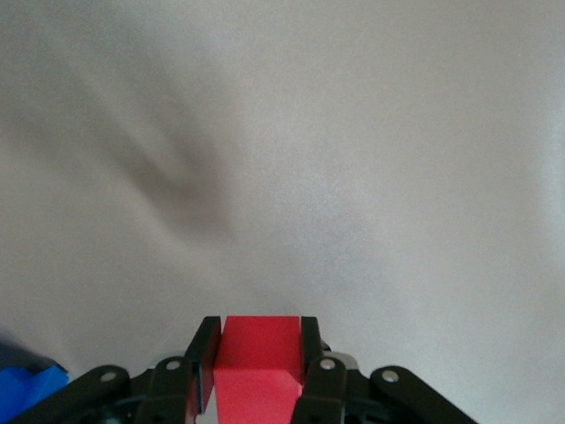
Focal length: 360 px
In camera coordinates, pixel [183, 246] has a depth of 10 inches.
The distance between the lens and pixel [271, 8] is 8 inches.
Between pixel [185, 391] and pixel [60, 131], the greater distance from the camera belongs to pixel [60, 131].
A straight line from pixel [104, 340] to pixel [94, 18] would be 8 inches long.
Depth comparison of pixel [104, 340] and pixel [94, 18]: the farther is pixel [104, 340].
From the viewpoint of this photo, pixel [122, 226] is 9 inches away.
